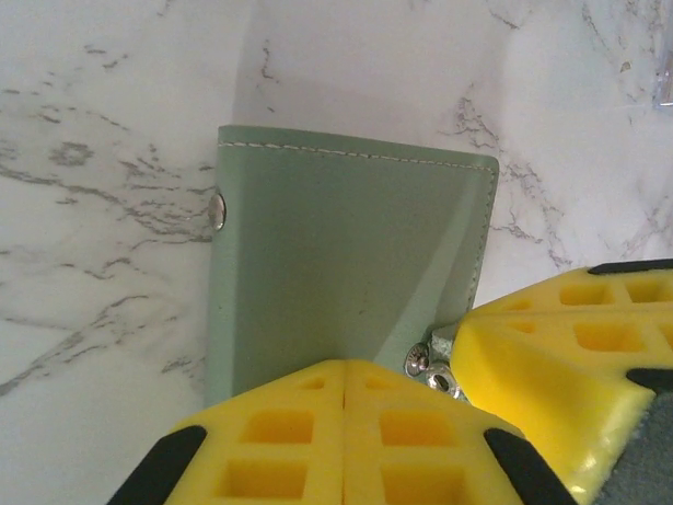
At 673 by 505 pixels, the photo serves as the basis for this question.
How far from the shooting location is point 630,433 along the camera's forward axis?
0.07m

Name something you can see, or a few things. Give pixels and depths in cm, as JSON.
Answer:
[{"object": "card holder", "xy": [341, 263], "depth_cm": 8.9}, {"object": "metal snap", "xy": [218, 208], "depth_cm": 7.9}]

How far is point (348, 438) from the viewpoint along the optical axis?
0.205 ft

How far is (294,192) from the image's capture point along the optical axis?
8.0 centimetres

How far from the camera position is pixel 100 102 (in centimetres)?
7.1

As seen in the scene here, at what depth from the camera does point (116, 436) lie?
8.2 cm

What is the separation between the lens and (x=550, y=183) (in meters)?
0.18

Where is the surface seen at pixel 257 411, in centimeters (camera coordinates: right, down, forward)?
(-1.3, 2.6, 7.1)

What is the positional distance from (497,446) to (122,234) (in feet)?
0.23

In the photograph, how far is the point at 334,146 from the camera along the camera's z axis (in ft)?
0.27

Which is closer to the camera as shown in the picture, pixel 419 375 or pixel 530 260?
pixel 419 375

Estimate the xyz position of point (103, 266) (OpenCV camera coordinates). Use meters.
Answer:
(-0.041, 0.003, 0.076)

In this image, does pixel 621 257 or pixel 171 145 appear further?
pixel 621 257

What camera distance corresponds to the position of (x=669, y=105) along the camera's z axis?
0.28 m

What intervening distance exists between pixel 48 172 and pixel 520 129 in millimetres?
152

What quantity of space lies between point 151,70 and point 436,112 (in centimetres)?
8.2

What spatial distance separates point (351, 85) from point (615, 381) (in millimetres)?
83

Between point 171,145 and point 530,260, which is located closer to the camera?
point 171,145
